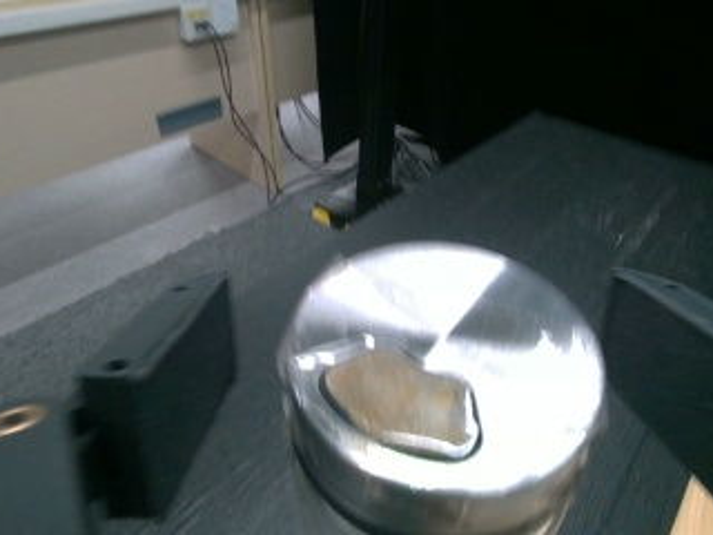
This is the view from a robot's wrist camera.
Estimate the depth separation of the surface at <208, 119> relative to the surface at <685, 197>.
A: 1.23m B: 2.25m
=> A: 1.23m
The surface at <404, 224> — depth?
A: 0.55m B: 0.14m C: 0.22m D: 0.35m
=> D: 0.35m
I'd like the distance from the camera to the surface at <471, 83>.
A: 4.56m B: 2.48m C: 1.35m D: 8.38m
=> C: 1.35m
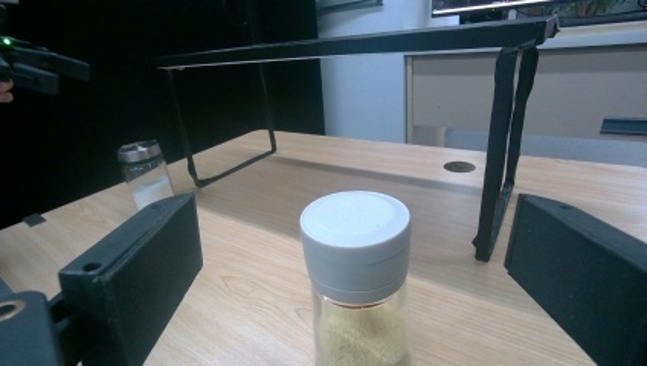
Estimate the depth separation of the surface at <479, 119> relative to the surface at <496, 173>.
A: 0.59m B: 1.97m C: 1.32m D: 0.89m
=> C: 1.32m
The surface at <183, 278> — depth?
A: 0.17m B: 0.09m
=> B: 0.09m
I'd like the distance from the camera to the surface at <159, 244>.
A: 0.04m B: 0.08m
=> B: 0.08m
